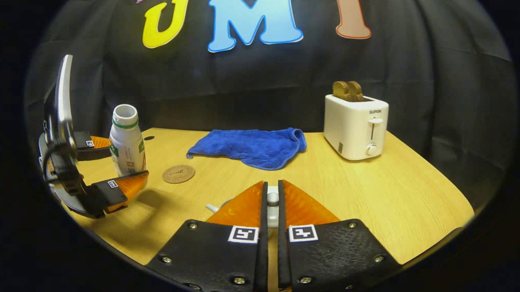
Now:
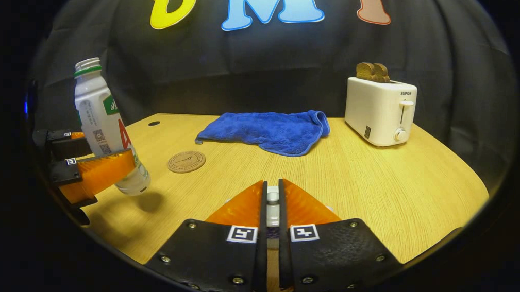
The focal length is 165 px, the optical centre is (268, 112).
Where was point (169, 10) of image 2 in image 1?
[159, 29]
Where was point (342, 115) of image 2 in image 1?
[321, 130]
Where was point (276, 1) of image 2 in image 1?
[258, 21]
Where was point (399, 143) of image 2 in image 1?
[371, 157]
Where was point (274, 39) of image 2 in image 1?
[257, 60]
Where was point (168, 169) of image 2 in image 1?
[163, 180]
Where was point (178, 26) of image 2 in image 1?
[168, 46]
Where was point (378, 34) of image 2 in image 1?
[359, 48]
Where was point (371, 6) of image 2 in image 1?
[351, 20]
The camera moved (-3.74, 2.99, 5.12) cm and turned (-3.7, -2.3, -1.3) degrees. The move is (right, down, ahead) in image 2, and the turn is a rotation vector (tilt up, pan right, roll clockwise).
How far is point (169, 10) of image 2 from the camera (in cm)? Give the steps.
Match in image 1: (159, 29)
Lens distortion: too large to triangulate
Estimated depth ~ 53.0 cm
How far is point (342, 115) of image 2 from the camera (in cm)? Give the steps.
Match in image 1: (321, 130)
Lens distortion: too large to triangulate
Estimated depth ~ 58.5 cm
